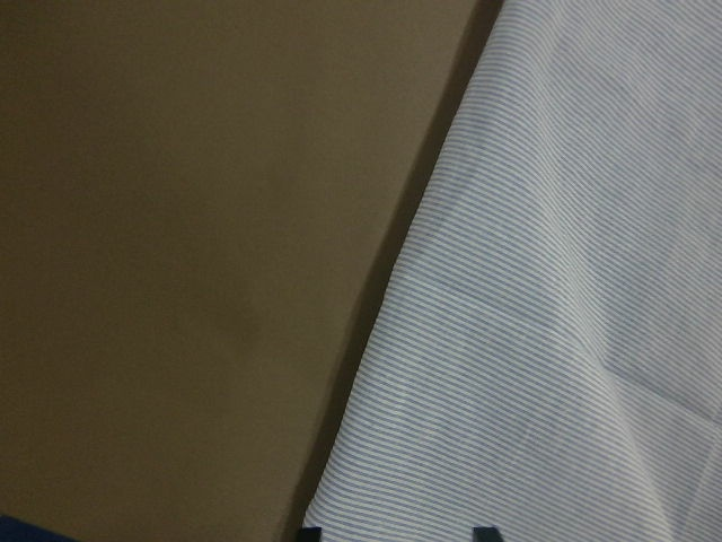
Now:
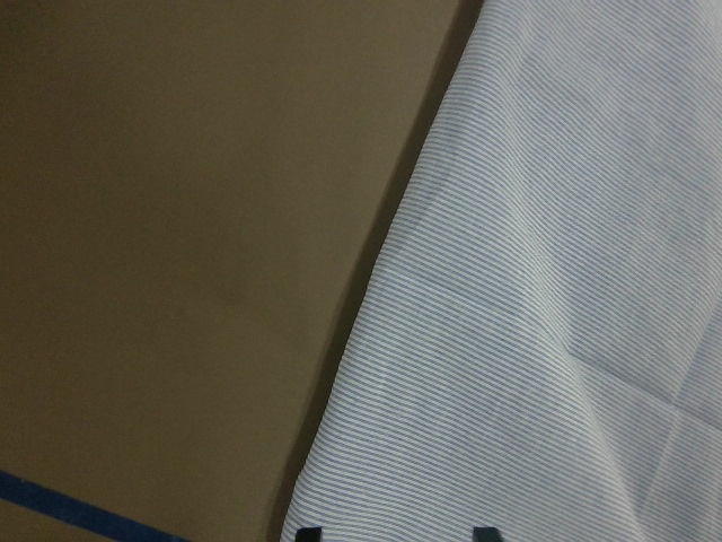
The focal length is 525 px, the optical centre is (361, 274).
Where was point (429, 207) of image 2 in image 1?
[454, 206]
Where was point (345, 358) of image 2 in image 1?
[361, 375]
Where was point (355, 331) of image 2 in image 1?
[372, 345]
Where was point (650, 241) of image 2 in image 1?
[691, 243]
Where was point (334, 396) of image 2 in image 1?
[348, 418]
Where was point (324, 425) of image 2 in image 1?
[337, 450]
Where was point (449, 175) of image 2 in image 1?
[476, 171]
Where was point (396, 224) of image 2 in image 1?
[416, 225]
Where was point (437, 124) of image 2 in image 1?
[462, 115]
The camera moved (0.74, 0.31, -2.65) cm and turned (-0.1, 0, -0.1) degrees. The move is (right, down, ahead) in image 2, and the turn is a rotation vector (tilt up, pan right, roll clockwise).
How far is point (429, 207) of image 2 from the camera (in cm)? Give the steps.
Match in image 1: (454, 206)
Lens distortion: small
Corrected for the turn = (454, 206) rotated by (0.1, 0, 0.1) degrees = (454, 205)
Shift in x = 454 - 429 = 25 px
Pixels from centre = 454 - 361 = 93 px
Depth = (focal length * move right - pixels from centre * move ahead) / shift = (525 * 0.74 - 93 * (-2.65)) / 25 = (388.5 - (-246.45)) / 25 = 634.95 / 25 = 25.4 cm
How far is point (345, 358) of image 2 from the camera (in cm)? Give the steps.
Match in image 1: (361, 375)
Lens distortion: small
Corrected for the turn = (361, 375) rotated by (0.1, 0, 0.1) degrees = (361, 374)
Shift in x = 361 - 345 = 16 px
Pixels from centre = 361 - 361 = 0 px
Depth = (focal length * move right - pixels from centre * move ahead) / shift = (525 * 0.74 - 0 * (-2.65)) / 16 = (388.5 - 0) / 16 = 388.5 / 16 = 24.3 cm
